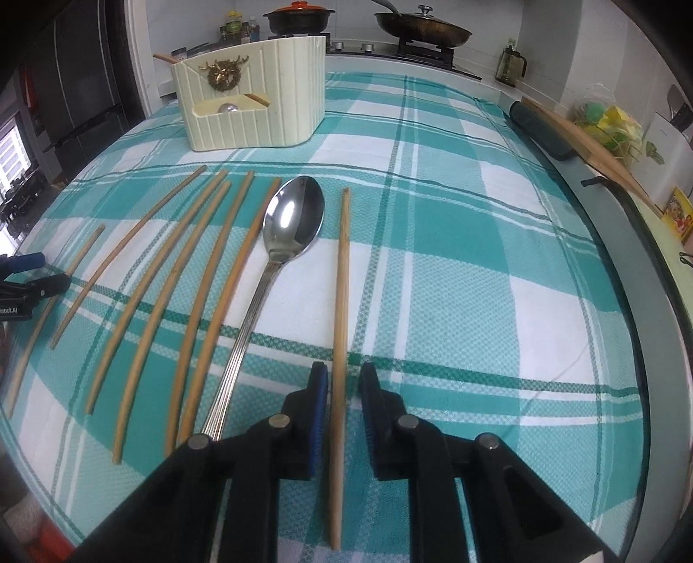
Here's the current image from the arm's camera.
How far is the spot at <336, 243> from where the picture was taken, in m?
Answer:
0.169 metres.
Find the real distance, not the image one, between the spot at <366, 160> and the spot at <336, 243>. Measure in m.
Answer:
0.116 metres.
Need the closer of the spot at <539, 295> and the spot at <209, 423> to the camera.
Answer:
The spot at <209, 423>.
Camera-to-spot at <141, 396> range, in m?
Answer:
0.107 metres.
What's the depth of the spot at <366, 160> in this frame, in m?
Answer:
0.228 metres.
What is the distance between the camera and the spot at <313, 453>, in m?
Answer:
0.064 metres.
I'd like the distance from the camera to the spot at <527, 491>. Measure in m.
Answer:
0.041 metres.
